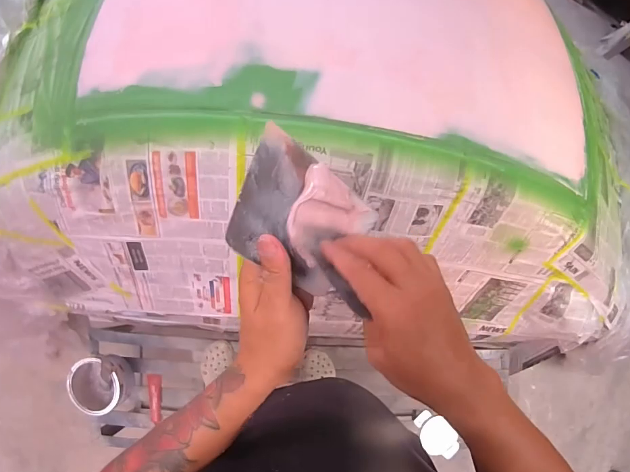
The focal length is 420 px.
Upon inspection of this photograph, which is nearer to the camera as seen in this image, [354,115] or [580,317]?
[354,115]

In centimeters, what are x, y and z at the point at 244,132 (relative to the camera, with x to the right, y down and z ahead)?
(-13.9, -20.5, 79.8)

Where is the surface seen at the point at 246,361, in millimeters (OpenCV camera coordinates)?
(-54, 96, 308)

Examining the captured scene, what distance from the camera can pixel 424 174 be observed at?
0.856 meters

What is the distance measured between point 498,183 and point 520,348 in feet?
3.342

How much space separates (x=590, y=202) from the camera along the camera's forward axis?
1.031 meters

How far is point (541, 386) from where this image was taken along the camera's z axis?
7.303ft

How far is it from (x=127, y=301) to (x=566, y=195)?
49.92 inches

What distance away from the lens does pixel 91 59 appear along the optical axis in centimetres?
79.2

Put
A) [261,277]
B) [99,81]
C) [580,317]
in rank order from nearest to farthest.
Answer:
[261,277], [99,81], [580,317]

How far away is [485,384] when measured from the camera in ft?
0.900

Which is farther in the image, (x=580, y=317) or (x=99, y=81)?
(x=580, y=317)

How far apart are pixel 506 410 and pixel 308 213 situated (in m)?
0.222

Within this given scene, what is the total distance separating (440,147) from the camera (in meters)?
0.865

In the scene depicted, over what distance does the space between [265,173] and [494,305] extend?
1.136 meters

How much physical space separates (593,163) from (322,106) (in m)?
0.880

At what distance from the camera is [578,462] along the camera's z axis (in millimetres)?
1981

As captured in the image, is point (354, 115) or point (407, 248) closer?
point (407, 248)

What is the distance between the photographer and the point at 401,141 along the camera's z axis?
2.746 feet

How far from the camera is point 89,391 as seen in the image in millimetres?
1142

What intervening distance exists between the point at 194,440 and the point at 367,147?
657mm

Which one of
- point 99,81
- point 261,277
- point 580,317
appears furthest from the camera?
point 580,317

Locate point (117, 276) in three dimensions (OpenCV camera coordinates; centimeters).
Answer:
(-54.4, 10.0, 105.3)
